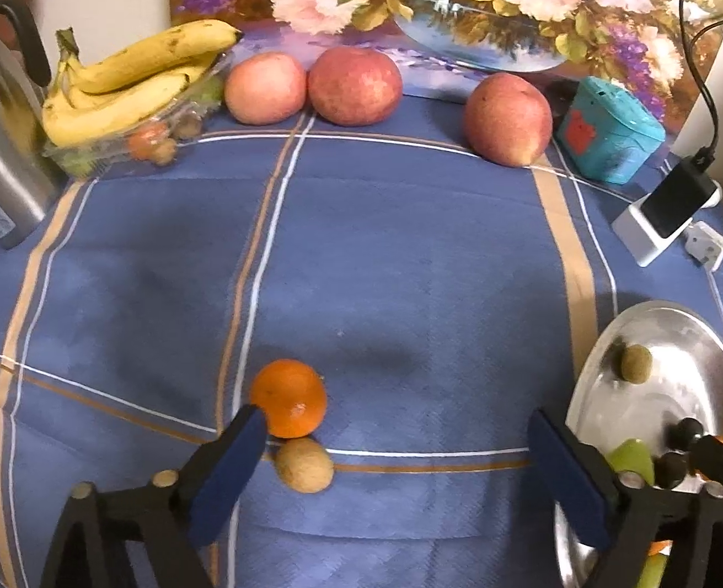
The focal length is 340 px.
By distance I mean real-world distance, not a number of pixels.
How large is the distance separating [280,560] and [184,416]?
89 millimetres

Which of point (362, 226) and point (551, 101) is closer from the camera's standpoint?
point (362, 226)

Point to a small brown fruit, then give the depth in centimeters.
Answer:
(305, 465), 13.2 centimeters

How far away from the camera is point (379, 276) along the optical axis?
194 millimetres

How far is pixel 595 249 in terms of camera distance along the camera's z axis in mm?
211

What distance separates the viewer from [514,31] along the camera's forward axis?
21.8 cm

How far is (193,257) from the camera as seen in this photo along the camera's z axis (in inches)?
7.78

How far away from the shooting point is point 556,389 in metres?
0.165

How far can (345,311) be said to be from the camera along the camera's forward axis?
184 millimetres

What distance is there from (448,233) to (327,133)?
133 mm

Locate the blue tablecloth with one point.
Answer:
(417, 265)

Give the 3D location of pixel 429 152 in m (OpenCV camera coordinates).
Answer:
(0.052, -0.113, 0.248)

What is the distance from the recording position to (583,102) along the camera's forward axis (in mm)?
224

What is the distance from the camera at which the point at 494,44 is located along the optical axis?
0.234m

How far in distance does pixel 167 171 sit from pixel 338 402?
0.744ft

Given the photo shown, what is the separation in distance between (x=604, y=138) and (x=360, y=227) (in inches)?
9.03

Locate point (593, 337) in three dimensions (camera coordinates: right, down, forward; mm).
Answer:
(148, 27, 178)

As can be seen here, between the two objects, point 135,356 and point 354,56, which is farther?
point 354,56
